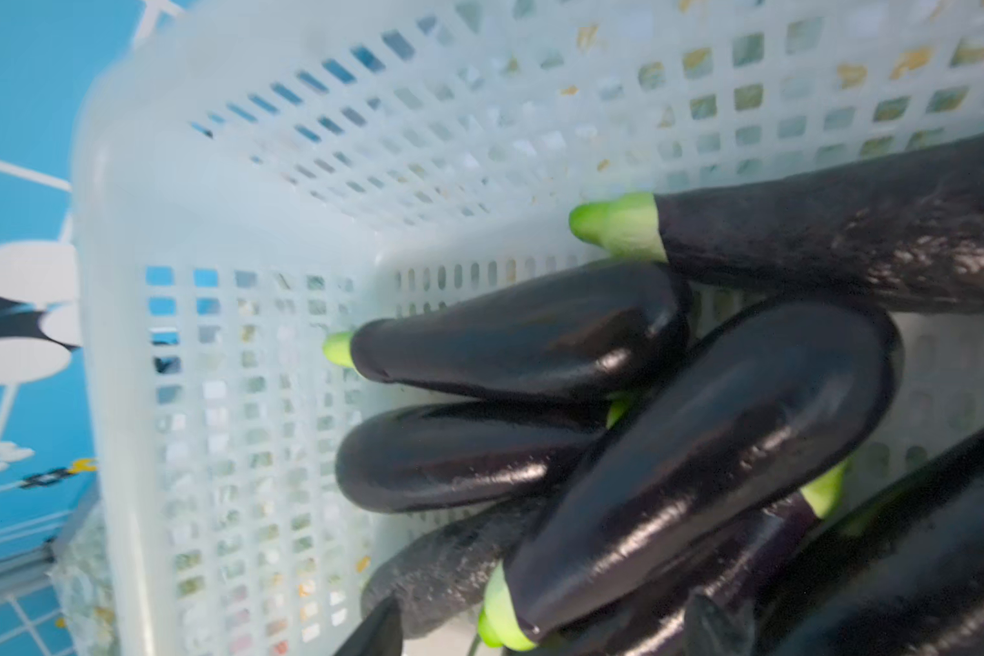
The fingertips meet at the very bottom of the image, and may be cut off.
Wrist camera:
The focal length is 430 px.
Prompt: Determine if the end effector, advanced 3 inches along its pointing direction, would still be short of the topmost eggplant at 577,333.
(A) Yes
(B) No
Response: B

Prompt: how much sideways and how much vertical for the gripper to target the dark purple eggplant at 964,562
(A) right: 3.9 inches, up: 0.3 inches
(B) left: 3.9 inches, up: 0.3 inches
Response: A

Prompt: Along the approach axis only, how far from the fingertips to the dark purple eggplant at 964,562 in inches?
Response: 0.4 inches

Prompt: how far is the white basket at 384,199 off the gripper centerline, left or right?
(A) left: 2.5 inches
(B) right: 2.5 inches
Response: A

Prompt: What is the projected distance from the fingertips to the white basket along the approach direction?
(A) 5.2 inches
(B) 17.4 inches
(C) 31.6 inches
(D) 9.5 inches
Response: A

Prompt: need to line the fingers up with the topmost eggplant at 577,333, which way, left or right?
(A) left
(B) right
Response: B

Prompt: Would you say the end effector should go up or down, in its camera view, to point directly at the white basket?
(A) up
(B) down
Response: A

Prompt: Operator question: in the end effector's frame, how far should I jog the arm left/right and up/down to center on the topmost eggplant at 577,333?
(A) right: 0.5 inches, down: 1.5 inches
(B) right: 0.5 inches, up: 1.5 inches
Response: B

